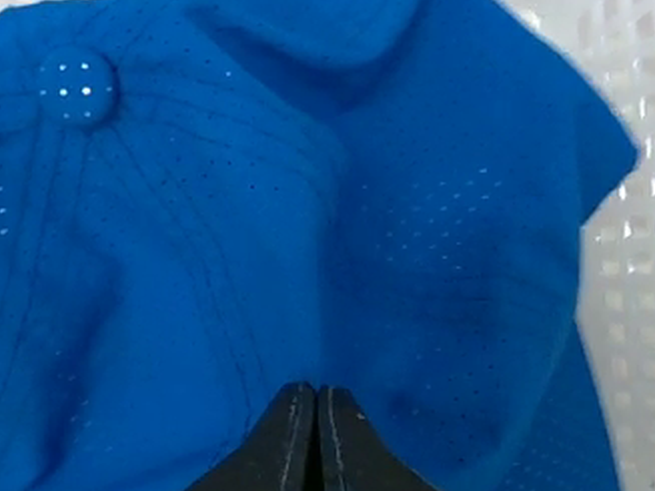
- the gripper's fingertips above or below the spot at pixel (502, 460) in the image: above
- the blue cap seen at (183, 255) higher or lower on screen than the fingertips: higher
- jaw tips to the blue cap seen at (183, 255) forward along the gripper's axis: 0.023 metres
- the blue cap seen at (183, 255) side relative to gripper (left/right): left
